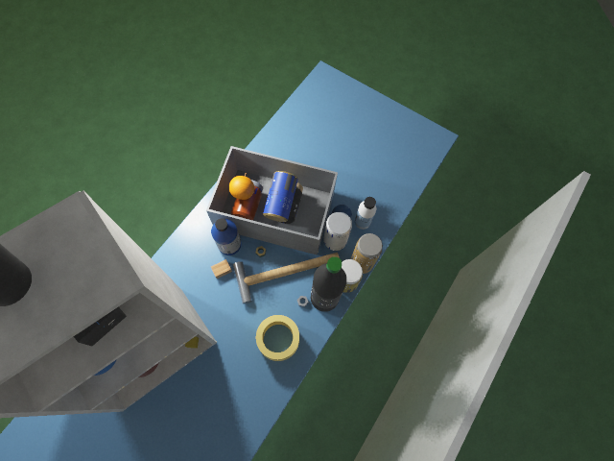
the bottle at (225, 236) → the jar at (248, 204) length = 13.4 centimetres
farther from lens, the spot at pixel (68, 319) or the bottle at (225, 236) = the bottle at (225, 236)
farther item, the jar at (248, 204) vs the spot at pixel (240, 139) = the spot at pixel (240, 139)
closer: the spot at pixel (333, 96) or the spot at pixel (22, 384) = the spot at pixel (22, 384)
